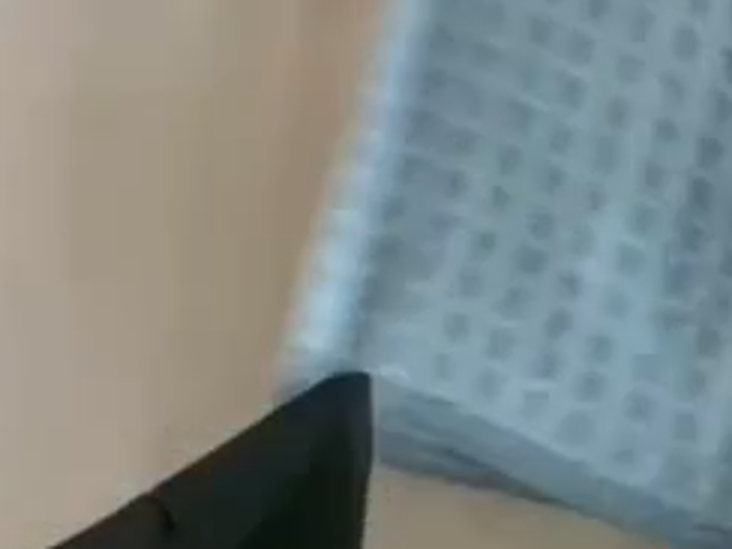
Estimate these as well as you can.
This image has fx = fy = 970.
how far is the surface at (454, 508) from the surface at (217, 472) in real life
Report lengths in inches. 3.9
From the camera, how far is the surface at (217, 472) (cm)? 8.0
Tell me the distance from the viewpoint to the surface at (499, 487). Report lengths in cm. 16.3
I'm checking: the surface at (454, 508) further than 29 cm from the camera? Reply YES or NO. NO
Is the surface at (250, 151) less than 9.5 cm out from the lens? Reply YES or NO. NO
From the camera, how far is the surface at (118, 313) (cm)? 18.8
